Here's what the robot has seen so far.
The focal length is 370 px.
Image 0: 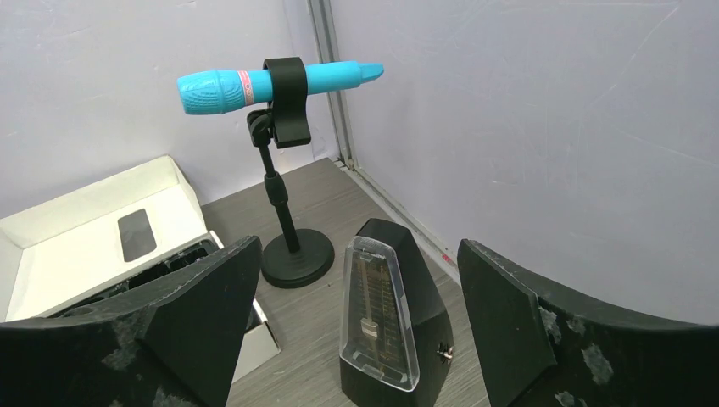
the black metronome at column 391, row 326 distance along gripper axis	2.6 centimetres
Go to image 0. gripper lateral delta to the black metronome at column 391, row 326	right: 2.6 centimetres
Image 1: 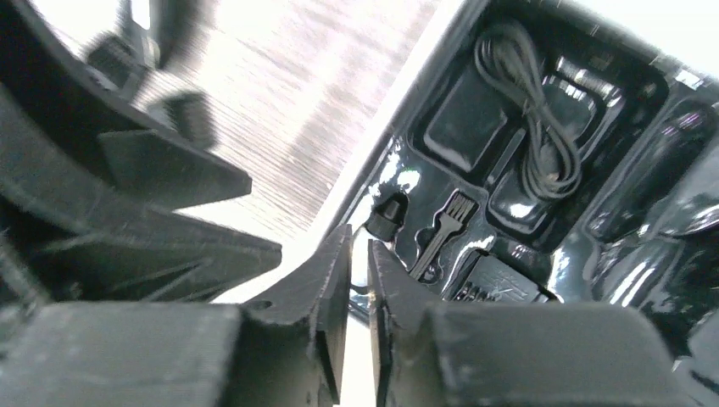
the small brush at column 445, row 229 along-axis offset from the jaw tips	3.6 centimetres
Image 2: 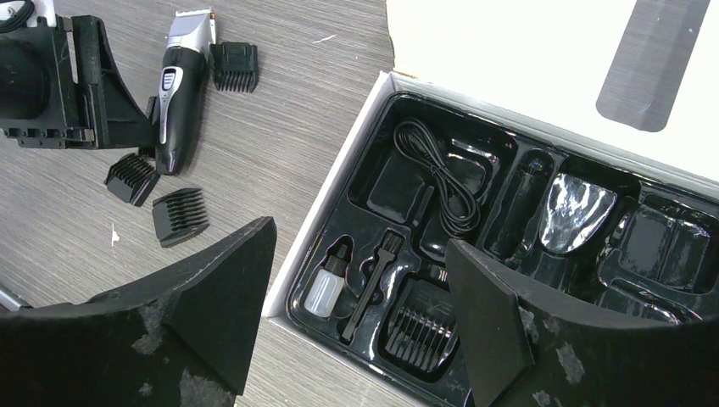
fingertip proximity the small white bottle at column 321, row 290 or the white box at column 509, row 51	the small white bottle
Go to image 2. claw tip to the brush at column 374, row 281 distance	11.7 centimetres
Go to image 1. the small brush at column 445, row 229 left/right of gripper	right
